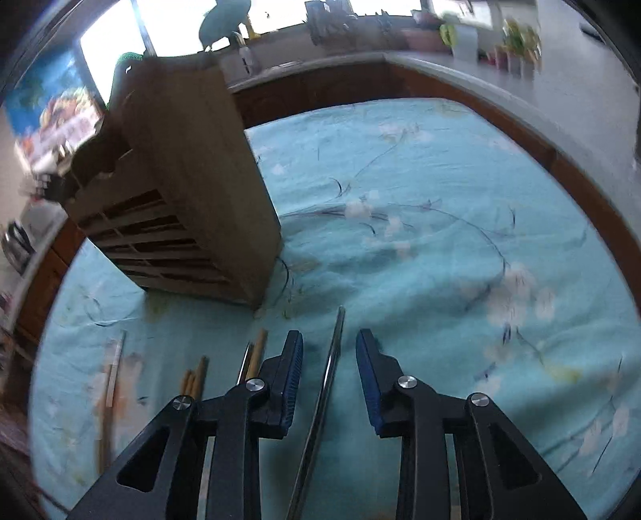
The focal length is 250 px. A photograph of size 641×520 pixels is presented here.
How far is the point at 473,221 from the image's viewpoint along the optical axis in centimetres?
15.3

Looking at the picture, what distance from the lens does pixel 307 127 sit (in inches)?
12.36

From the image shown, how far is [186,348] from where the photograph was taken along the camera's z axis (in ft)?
0.467

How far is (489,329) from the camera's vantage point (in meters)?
0.108

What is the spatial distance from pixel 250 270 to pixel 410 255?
97mm

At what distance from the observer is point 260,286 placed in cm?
15.1

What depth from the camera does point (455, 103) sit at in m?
0.309

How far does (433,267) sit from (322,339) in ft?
0.254

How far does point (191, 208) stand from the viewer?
92 millimetres

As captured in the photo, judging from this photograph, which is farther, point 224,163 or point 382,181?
point 382,181

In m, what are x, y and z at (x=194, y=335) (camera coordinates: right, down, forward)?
(-0.089, 0.041, 0.148)

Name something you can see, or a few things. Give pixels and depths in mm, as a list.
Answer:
- thin metal utensil (326, 392): 112 mm

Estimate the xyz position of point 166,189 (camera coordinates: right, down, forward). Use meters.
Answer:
(-0.063, -0.034, 0.078)

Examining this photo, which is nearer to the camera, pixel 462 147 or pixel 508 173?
pixel 508 173

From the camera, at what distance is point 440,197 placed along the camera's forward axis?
0.572 feet

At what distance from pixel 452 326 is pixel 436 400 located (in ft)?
0.189

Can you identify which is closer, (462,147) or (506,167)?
(506,167)

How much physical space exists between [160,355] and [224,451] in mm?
133
